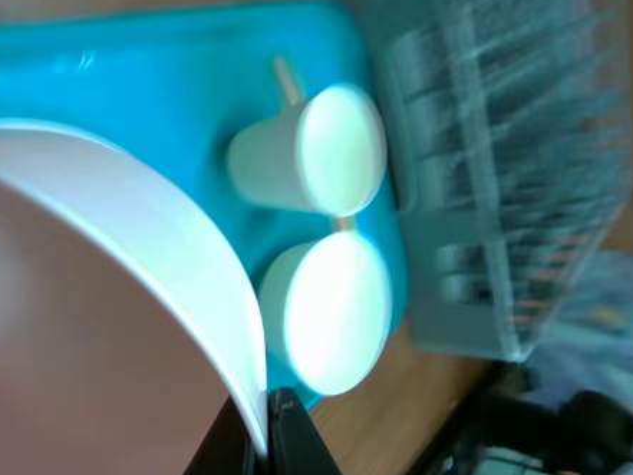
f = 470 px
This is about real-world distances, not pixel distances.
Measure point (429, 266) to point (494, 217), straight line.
8.2 cm

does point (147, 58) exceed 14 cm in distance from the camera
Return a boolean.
True

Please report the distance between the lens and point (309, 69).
38.5 cm

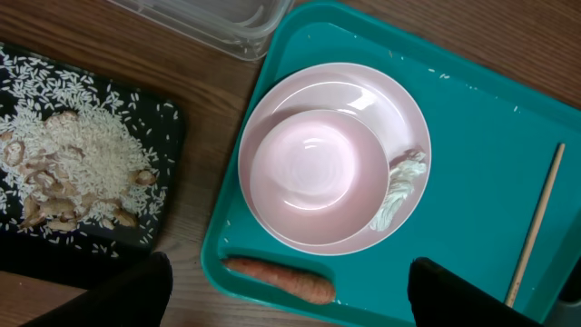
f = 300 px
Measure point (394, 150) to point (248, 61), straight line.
16.5 cm

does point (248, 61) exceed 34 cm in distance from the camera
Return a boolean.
False

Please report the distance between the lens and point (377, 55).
28.3 cm

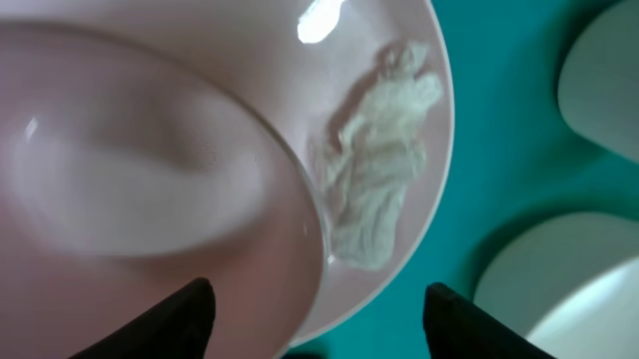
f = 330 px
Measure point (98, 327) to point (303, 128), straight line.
10.8 cm

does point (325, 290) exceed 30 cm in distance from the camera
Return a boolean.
False

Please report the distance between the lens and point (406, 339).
19.1 cm

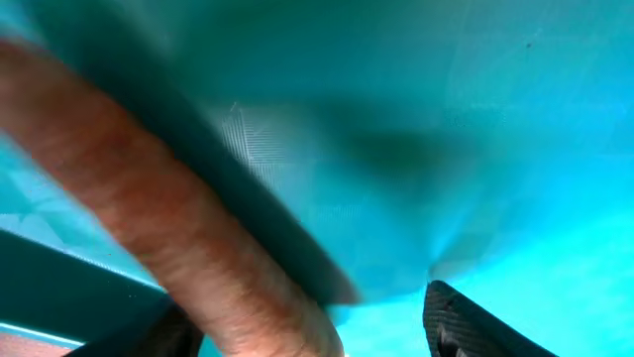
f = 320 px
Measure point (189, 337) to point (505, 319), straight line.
11.0 cm

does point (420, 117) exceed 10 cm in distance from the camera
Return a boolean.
False

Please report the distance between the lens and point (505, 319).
11.9 cm

